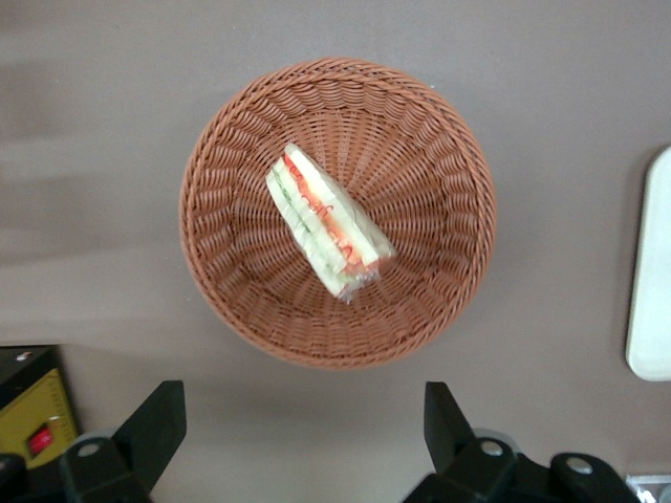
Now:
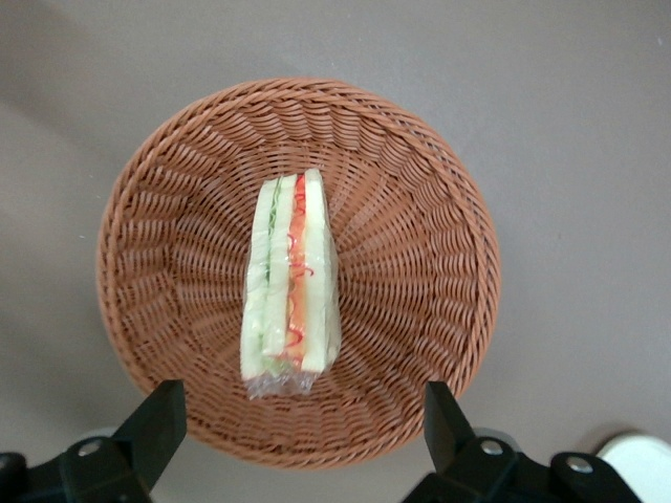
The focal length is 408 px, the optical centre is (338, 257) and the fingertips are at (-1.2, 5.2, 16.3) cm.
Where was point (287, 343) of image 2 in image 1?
[345, 257]
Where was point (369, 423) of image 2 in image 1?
[451, 280]
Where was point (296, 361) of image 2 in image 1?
[358, 263]
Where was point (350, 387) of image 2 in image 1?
[424, 268]
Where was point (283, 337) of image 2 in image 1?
[340, 255]
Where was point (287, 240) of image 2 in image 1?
[304, 199]
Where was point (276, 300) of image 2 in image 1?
[320, 237]
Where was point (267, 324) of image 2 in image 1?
[326, 255]
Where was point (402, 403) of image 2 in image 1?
[463, 251]
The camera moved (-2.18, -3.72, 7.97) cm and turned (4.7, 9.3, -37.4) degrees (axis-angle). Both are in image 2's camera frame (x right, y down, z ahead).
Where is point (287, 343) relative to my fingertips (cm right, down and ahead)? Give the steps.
In image 1: (345, 257)
Lens distortion: small
Corrected for the turn = (345, 257) rotated by (-4.7, -9.3, 37.4) degrees = (271, 272)
Parallax in y = 272 - 343 = -71 px
Pixels from centre = 272 - 257 = 15 px
Depth = (focal length * move down - pixels from centre * move ahead) / parallax = (408 * (-3.72) - 15 * 7.97) / (-71) = (-1517.76 - 119.55) / (-71) = -1637.31 / (-71) = 23.1 cm
Right of the camera = (x - centre x) * depth / focal length = (287 - 338) * 23.1 / 408 = -2.9 cm
Down from the camera = (y - centre y) * depth / focal length = (343 - 257) * 23.1 / 408 = 4.9 cm
Offset = (right, down, depth) - fingertips = (-2.9, 4.9, 23.1) - (-1.2, 5.2, 16.3) = (-1.7, -0.3, 6.8) cm
Between the fingers? no
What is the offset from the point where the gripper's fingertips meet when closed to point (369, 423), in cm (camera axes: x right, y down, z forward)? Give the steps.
In image 1: (451, 280)
Lens distortion: small
Corrected for the turn = (451, 280) rotated by (-4.7, -9.3, 37.4) degrees = (341, 353)
Parallax in y = 353 - 423 = -70 px
Pixels from centre = 353 - 257 = 96 px
Depth = (focal length * move down - pixels from centre * move ahead) / parallax = (408 * (-3.72) - 96 * 7.97) / (-70) = (-1517.76 - 765.12) / (-70) = -2282.88 / (-70) = 32.6 cm
Right of the camera = (x - centre x) * depth / focal length = (369 - 338) * 32.6 / 408 = 2.5 cm
Down from the camera = (y - centre y) * depth / focal length = (423 - 257) * 32.6 / 408 = 13.3 cm
Offset = (right, down, depth) - fingertips = (2.5, 13.3, 32.6) - (-1.2, 5.2, 16.3) = (3.7, 8.1, 16.3) cm
Between the fingers? no
